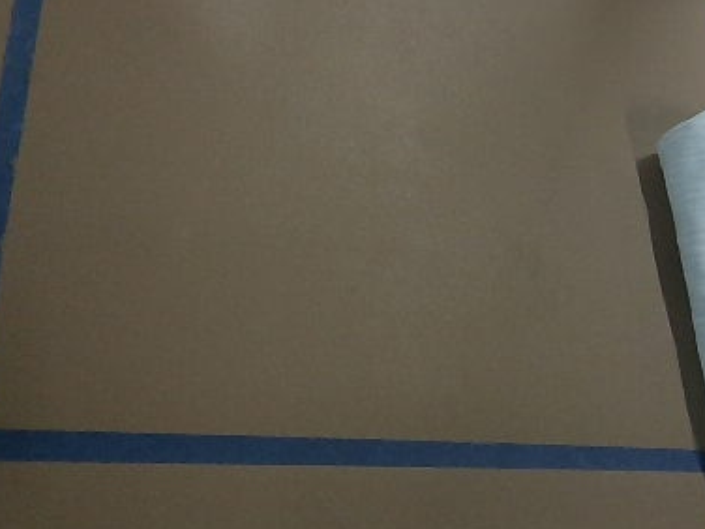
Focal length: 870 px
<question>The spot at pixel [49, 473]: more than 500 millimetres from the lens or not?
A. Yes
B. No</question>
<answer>B.</answer>
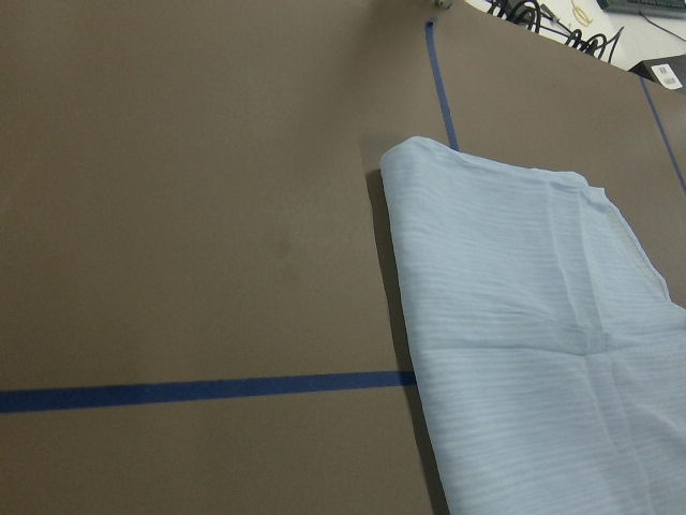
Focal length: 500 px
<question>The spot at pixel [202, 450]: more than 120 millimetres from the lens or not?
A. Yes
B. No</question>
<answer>A.</answer>
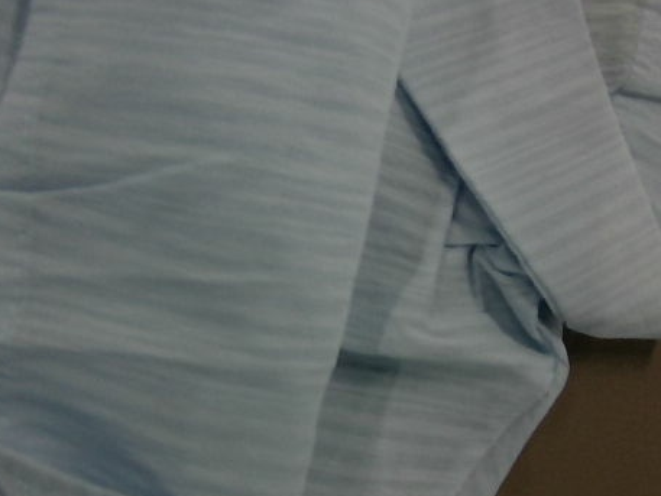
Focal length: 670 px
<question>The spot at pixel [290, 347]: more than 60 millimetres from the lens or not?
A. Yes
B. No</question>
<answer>A.</answer>
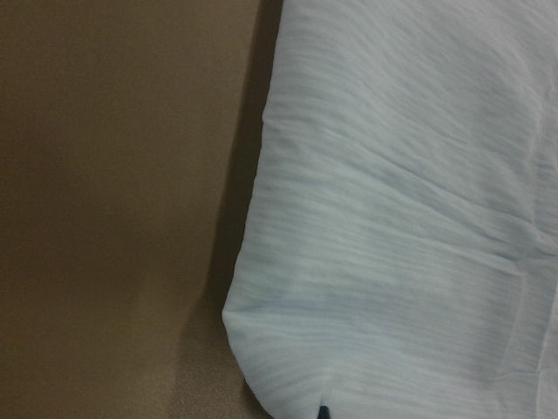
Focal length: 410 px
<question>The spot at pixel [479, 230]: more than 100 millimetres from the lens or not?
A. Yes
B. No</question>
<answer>A.</answer>
